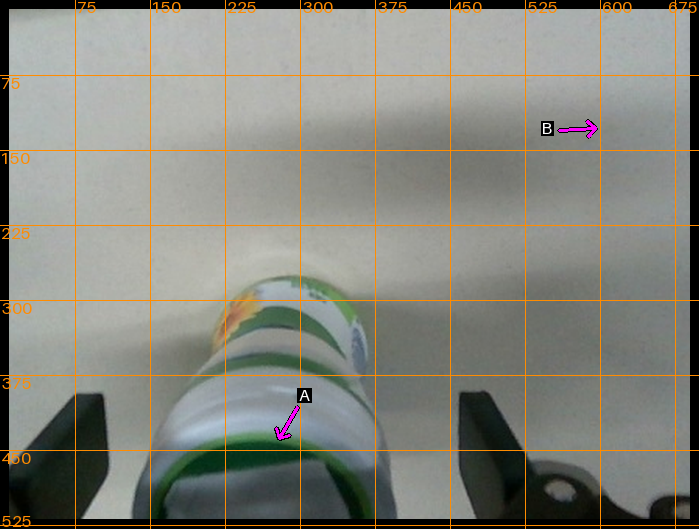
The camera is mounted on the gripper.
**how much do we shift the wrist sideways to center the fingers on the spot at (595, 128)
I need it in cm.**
9.4 cm right

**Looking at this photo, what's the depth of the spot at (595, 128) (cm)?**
18.6 cm

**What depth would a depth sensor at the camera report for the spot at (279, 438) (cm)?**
11.5 cm

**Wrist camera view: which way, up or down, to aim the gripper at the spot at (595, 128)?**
up

